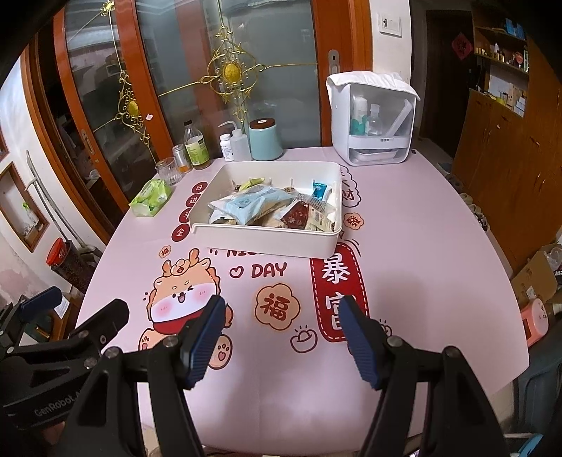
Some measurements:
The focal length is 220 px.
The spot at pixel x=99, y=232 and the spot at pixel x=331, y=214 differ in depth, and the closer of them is the spot at pixel x=331, y=214.
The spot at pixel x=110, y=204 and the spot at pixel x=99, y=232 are 21 centimeters apart.
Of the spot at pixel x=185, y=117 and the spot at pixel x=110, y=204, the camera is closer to the spot at pixel x=185, y=117.
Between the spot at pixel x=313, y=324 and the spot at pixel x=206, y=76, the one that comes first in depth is the spot at pixel x=313, y=324.
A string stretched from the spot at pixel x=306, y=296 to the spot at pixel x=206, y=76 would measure 75 centimeters.
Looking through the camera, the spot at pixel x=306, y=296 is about 37 centimeters away.
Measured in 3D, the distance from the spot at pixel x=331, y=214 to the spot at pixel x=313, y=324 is 26 centimeters.
